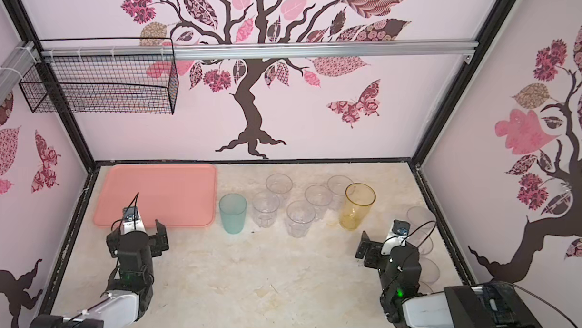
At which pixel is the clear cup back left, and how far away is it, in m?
(278, 184), 1.111 m
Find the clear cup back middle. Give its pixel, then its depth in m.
(319, 196), 1.083 m
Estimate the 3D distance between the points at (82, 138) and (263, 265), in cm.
73.4
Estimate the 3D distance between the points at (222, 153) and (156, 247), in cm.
51.7
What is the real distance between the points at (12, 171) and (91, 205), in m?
0.29
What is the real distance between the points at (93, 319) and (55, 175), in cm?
70.2
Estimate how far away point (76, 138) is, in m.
1.14
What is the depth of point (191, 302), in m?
0.92
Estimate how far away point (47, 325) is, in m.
0.46
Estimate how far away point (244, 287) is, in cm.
94.2
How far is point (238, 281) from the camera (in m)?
0.95
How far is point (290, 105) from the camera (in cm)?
112.4
